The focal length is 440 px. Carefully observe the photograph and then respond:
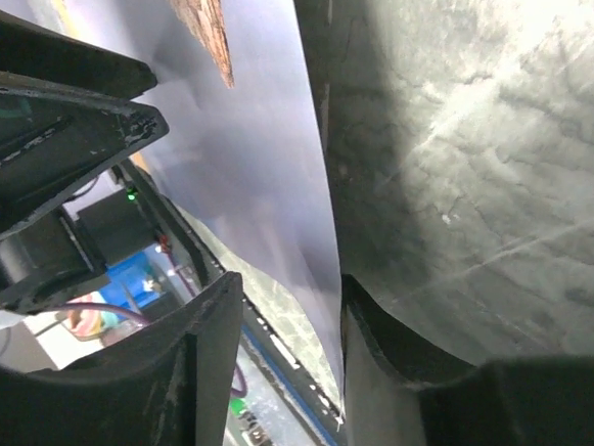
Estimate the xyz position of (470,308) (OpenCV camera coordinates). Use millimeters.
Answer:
(44, 21, 110)

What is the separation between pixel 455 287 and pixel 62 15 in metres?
0.380

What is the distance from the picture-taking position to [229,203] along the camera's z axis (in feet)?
0.743

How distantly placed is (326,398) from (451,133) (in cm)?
23.3

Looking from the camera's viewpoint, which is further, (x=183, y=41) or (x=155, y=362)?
(x=183, y=41)

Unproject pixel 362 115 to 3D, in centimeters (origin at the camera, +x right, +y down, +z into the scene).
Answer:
(1.6, -2.6, 10.7)

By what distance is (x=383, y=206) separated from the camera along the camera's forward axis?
11.9 centimetres

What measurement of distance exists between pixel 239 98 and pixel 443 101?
0.272 ft

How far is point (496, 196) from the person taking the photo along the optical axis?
0.281ft

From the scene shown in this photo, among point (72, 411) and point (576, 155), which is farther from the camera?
point (576, 155)

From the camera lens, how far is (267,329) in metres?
0.322

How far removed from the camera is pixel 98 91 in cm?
22.0

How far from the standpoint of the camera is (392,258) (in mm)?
129

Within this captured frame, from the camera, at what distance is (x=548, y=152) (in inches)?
2.83

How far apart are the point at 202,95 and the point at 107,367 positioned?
13.4cm

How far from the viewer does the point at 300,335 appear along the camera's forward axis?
0.257 m

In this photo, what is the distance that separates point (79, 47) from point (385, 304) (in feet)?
0.593

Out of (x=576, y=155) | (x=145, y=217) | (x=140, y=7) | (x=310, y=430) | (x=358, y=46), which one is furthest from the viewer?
(x=145, y=217)

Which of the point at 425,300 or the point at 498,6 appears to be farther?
the point at 425,300

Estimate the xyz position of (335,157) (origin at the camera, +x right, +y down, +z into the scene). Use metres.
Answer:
(0.011, -0.019, 0.127)

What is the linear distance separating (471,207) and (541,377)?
0.214 feet

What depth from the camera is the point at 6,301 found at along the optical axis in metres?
0.354

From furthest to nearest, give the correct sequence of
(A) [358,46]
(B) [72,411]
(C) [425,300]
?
(C) [425,300], (A) [358,46], (B) [72,411]
